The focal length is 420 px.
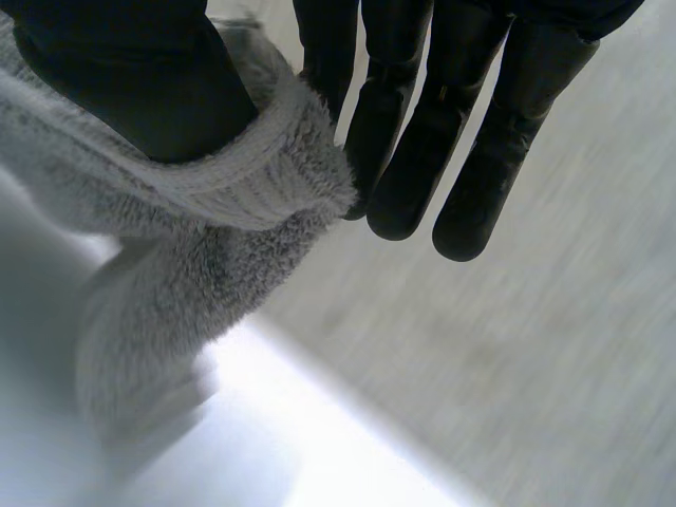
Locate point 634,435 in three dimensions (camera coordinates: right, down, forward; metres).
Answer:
(0.365, 0.226, 0.502)

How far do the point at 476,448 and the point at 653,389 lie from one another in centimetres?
22.3

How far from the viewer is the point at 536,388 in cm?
52.4

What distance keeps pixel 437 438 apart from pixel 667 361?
0.960 ft

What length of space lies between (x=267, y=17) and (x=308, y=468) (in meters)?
0.599

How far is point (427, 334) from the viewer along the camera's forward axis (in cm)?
55.2

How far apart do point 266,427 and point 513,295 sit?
342 millimetres

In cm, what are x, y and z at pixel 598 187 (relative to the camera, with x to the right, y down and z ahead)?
(32.8, -7.8, 51.3)

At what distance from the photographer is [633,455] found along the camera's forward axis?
1.646ft

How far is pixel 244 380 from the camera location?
50.2 cm

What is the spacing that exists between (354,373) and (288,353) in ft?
0.316

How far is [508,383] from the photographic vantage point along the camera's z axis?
1.740 ft

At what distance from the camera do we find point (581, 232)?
51.6cm

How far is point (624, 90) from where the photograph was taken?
50.8 centimetres

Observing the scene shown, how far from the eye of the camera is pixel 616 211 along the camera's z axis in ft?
1.670

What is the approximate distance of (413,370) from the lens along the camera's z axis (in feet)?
1.819

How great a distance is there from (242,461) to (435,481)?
0.282 meters

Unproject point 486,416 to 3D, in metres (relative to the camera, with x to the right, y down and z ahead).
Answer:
(0.197, 0.216, 0.535)
